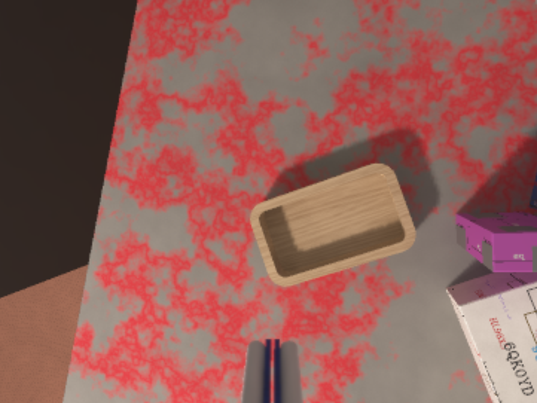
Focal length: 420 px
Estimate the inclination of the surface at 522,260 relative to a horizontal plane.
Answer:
0 deg
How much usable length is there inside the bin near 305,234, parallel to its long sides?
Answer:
10.6 cm
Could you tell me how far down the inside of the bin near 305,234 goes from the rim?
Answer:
2.0 cm
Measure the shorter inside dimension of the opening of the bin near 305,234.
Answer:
5.6 cm
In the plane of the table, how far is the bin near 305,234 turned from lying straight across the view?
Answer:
20 deg
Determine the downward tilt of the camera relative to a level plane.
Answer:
77 deg
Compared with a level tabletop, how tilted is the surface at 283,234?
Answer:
0 deg
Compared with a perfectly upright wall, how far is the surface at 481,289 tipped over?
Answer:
0 deg
